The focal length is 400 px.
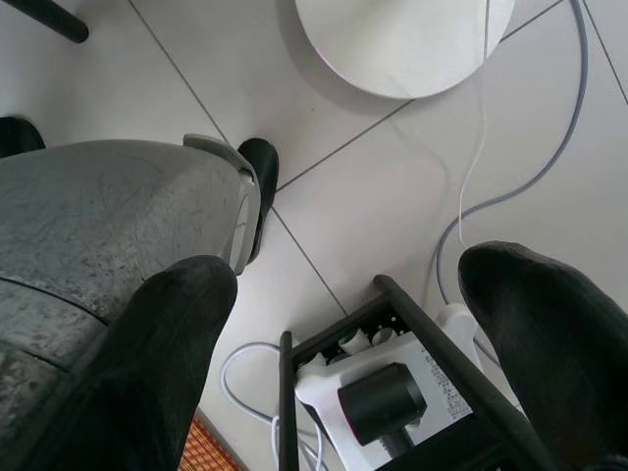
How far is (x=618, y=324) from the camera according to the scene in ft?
0.205

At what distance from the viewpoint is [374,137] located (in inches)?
25.27

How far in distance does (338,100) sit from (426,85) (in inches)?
5.22

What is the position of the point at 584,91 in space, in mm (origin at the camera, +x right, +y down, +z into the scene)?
(443, -225, 649)

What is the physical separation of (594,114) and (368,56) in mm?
402

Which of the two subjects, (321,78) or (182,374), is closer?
(182,374)

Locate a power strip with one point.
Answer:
(441, 383)

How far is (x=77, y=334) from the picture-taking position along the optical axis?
0.077 metres

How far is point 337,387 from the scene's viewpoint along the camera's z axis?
0.588 metres

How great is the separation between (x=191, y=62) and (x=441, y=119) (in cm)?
39.7

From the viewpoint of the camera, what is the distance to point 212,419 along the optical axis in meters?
0.740

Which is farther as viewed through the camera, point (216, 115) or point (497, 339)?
point (216, 115)

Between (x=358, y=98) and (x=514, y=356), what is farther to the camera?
(x=358, y=98)

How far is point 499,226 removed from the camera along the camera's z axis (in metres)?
0.677

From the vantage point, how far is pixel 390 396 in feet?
1.746

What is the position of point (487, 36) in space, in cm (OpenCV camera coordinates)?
(24.6, -27.4, 56.4)

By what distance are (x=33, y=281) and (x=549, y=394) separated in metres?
0.100

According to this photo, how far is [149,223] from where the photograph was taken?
0.112 metres
